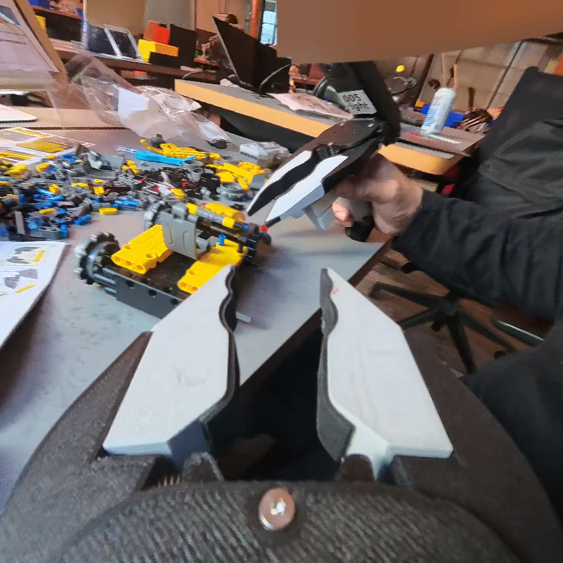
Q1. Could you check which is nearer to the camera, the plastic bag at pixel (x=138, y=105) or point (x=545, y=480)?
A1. Point (x=545, y=480).

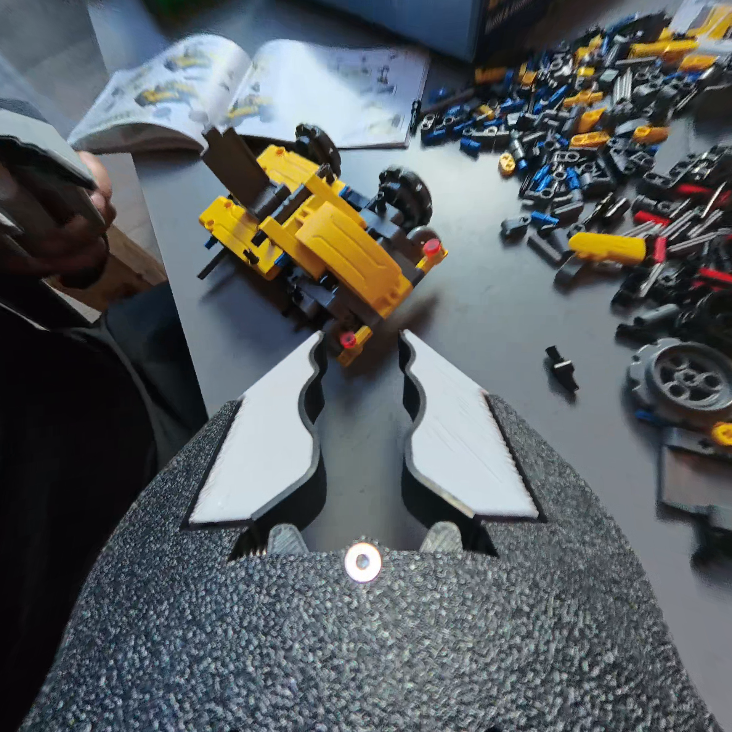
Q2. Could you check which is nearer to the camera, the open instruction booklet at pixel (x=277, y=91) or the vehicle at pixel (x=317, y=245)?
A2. The vehicle.

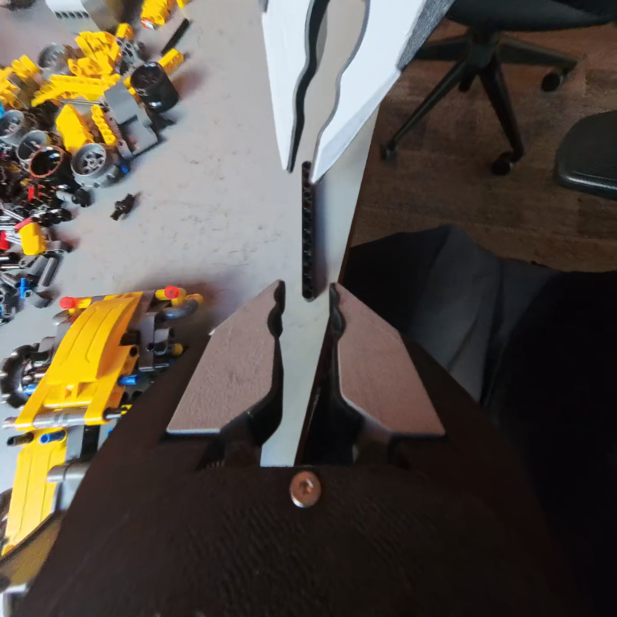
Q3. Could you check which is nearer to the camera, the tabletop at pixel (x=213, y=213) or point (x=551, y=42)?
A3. The tabletop at pixel (x=213, y=213).

